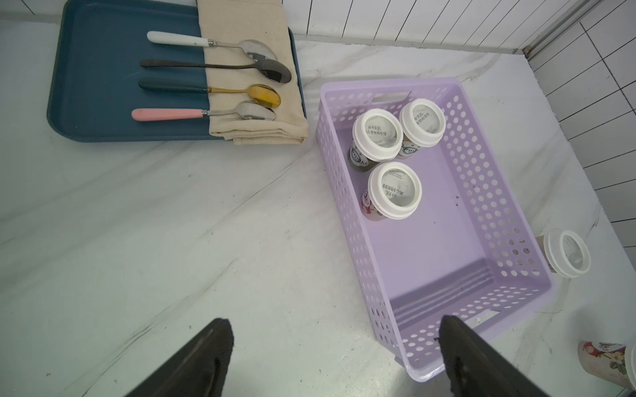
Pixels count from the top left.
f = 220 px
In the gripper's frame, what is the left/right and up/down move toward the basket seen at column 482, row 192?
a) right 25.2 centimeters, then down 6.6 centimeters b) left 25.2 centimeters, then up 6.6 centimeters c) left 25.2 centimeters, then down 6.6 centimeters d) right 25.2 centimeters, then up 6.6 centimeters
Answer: a)
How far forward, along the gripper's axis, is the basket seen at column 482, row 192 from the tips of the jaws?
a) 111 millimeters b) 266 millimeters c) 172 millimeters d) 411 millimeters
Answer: b)
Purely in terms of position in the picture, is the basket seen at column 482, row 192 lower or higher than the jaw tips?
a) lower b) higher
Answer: b)
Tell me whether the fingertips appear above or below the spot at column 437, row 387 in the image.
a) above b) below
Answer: a)
